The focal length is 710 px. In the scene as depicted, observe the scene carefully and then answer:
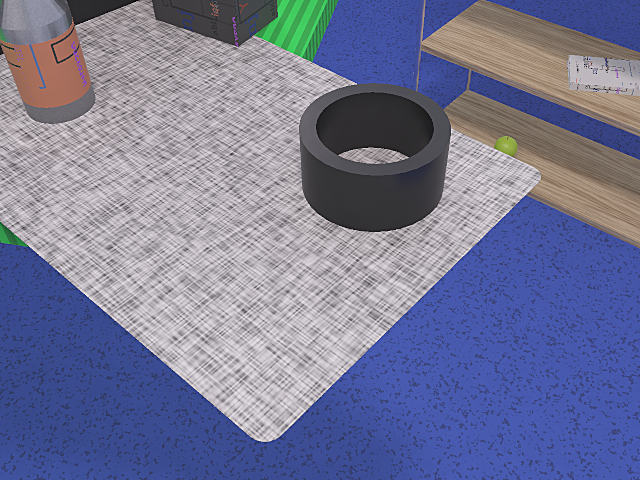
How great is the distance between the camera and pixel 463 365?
1.502 metres

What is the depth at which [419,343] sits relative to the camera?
154.4cm

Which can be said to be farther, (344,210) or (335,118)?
(335,118)

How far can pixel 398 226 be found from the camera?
1.510 ft

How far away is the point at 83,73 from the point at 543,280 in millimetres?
1337

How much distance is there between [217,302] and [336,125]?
6.13 inches

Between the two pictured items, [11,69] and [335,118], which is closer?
[335,118]

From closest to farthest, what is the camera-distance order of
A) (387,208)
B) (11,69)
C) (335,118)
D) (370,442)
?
(387,208) < (335,118) < (11,69) < (370,442)

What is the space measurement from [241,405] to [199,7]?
382mm

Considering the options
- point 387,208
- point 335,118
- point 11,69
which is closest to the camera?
point 387,208

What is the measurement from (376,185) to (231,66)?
9.09 inches

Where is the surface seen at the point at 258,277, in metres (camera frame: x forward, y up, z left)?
(0.436, -0.023, 0.038)

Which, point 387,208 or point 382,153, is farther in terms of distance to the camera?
point 382,153

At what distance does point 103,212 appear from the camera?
1.573ft

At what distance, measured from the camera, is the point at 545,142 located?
1.989m

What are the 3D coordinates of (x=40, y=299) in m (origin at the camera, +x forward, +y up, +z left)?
(1.655, -0.138, 0.649)

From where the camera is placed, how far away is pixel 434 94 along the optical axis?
2191mm

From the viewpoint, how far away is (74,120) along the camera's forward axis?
0.553 meters

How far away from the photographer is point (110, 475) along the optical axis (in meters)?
1.349

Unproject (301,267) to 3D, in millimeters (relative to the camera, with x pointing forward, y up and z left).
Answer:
(441, -17, 11)

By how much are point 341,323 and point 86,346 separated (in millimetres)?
1275

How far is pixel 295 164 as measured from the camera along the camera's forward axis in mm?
510

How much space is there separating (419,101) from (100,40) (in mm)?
318
